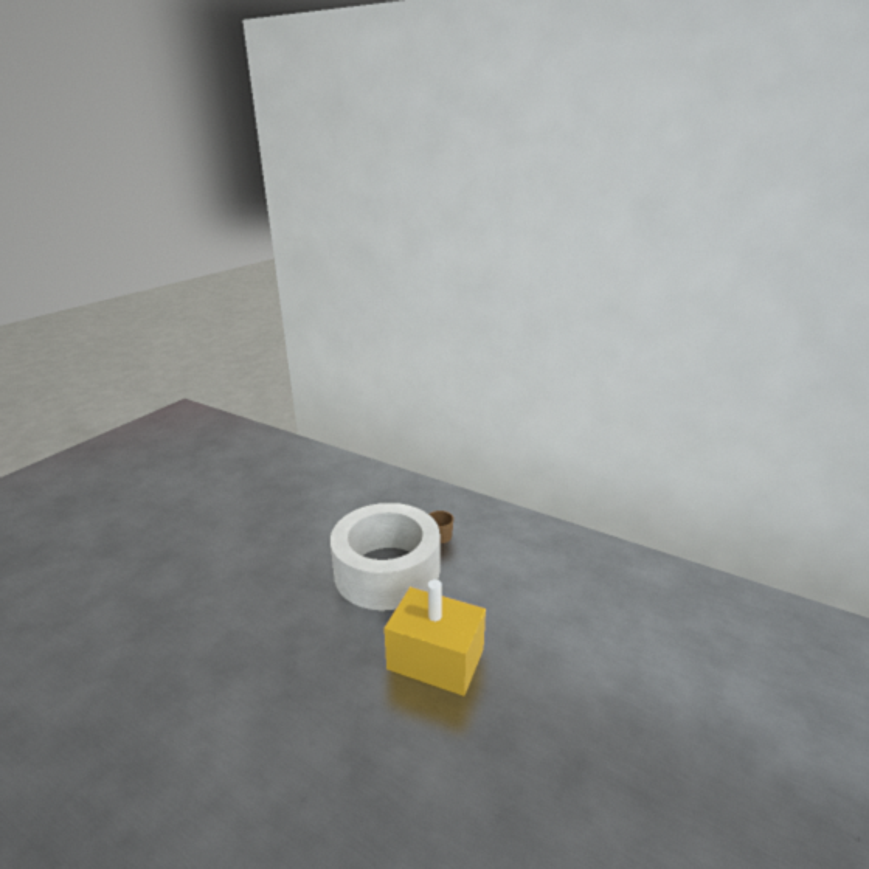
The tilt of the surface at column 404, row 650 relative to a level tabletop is 90 degrees.
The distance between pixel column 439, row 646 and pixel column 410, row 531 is 174 mm.
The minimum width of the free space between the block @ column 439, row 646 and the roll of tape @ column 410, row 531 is 25 mm.
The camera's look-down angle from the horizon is 28 degrees.
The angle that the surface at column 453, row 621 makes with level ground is 0 degrees.
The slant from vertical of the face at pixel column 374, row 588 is 0 degrees.
